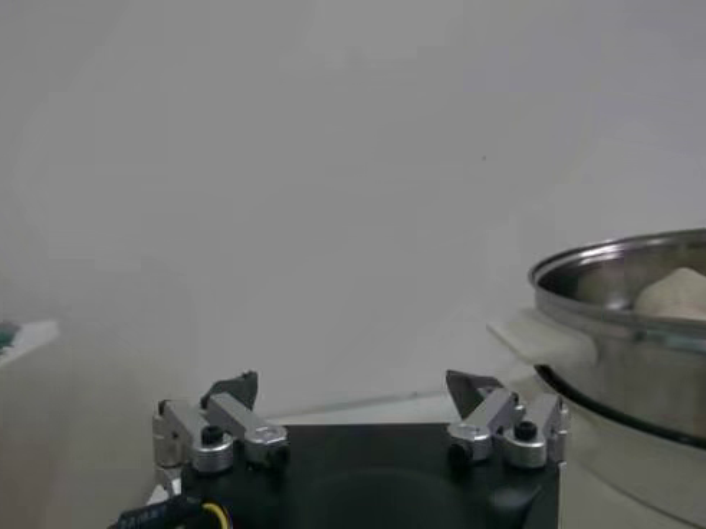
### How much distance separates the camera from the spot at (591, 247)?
47.2 centimeters.

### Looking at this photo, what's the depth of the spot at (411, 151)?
63.5 centimeters.

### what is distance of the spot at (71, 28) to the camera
58.3 centimeters.

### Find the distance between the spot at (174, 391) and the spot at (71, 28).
50.8 centimeters.

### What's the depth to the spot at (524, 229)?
66.3 centimeters.

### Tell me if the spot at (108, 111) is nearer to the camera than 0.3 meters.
Nope.

